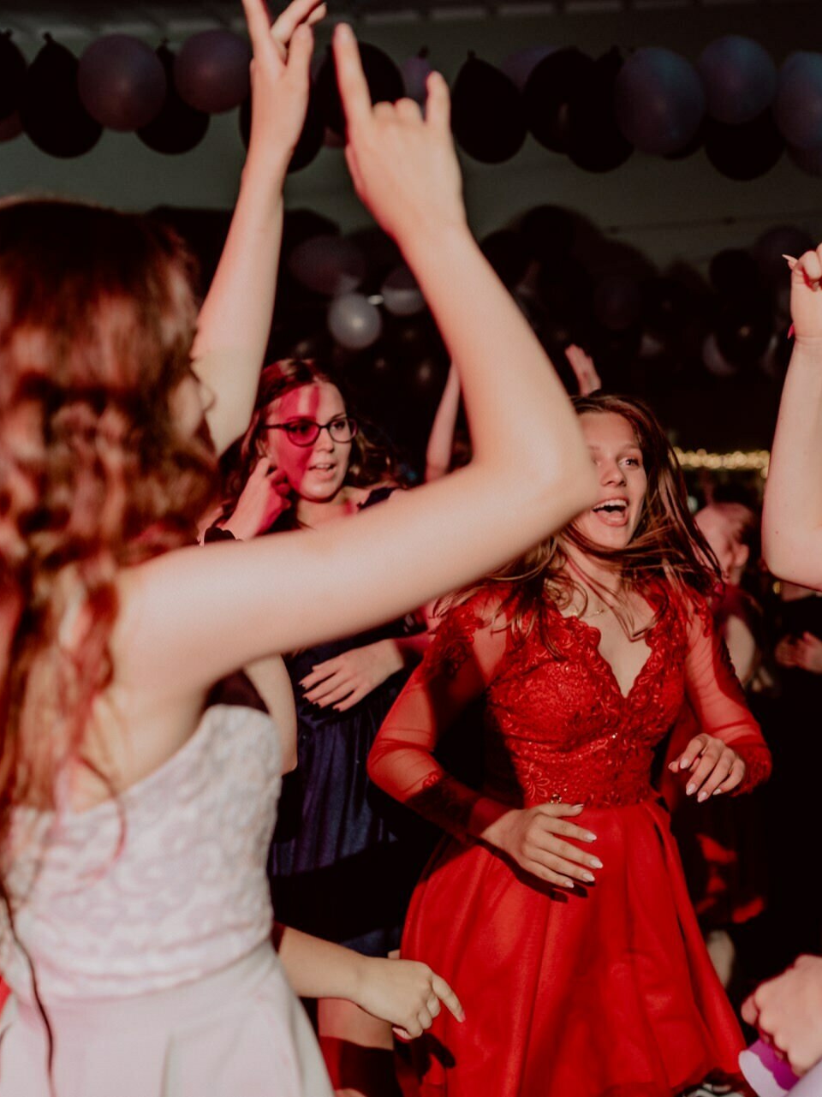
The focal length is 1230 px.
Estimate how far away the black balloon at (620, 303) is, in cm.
707.0
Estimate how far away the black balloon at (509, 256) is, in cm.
680.9
